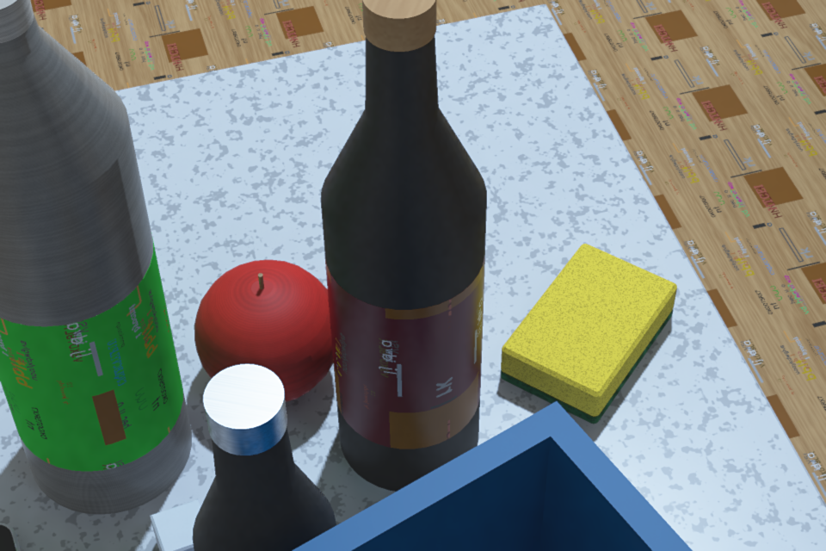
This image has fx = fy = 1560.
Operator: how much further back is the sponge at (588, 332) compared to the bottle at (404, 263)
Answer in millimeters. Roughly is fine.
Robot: The sponge at (588, 332) is 172 mm farther back.
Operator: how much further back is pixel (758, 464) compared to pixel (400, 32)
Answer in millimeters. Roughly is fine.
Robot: Pixel (758, 464) is 215 mm farther back.
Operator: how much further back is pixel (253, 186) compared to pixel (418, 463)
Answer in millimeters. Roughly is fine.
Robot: Pixel (253, 186) is 171 mm farther back.
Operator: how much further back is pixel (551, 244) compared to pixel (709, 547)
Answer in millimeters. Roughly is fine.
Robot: Pixel (551, 244) is 141 mm farther back.
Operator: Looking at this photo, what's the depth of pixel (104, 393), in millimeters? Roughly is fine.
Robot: 747 mm.
